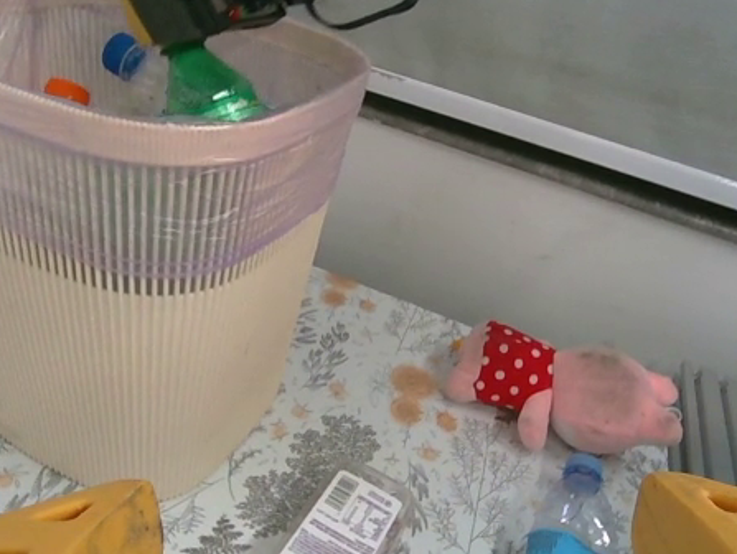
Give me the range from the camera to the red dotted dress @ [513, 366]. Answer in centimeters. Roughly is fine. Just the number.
59
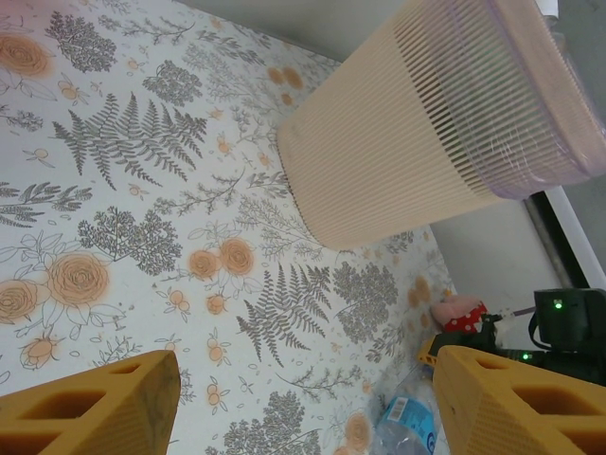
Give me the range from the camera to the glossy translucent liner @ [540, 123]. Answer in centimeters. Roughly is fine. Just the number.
28
